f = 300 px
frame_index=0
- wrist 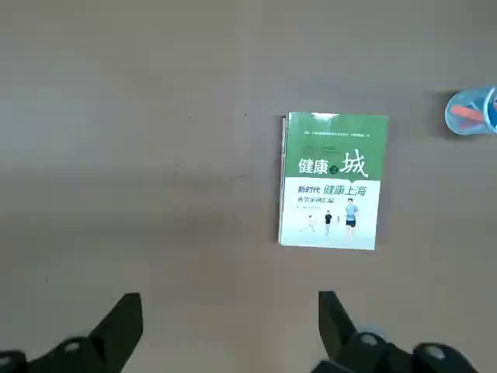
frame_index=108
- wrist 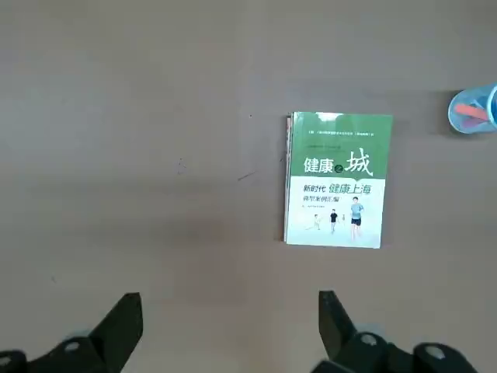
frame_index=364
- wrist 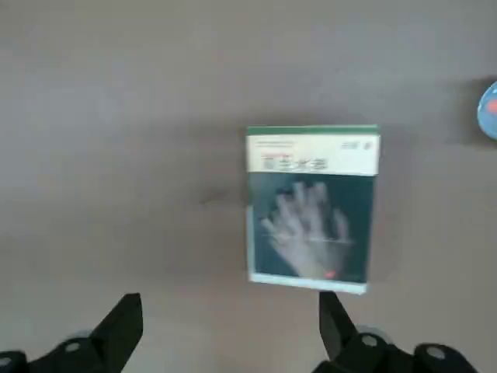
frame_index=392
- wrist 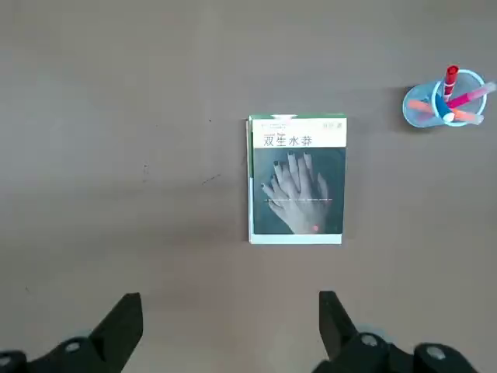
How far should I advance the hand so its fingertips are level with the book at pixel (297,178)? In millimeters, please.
around 397 millimeters

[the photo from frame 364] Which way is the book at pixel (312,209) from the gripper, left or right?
right

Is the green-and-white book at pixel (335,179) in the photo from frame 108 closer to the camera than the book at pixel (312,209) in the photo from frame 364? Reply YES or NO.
NO

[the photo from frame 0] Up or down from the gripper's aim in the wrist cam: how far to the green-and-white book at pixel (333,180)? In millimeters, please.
23 millimeters up

